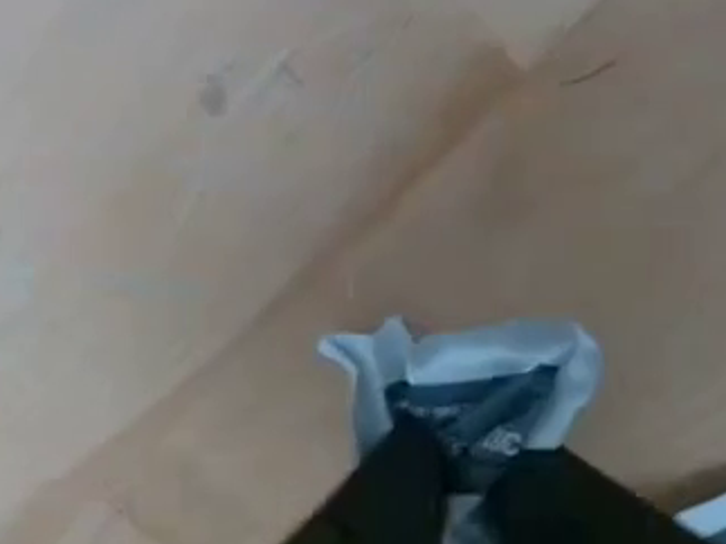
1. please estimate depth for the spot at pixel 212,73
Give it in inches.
Roughly 3.5 inches.
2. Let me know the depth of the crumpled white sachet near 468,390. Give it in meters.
Roughly 0.097 meters.
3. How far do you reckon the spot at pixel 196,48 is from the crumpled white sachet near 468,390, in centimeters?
Roughly 5.5 centimeters.
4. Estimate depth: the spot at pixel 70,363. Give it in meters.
Roughly 0.103 meters.
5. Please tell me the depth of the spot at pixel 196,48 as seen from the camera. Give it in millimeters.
Roughly 89 millimeters.
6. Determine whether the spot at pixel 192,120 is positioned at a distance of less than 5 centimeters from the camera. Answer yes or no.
No.
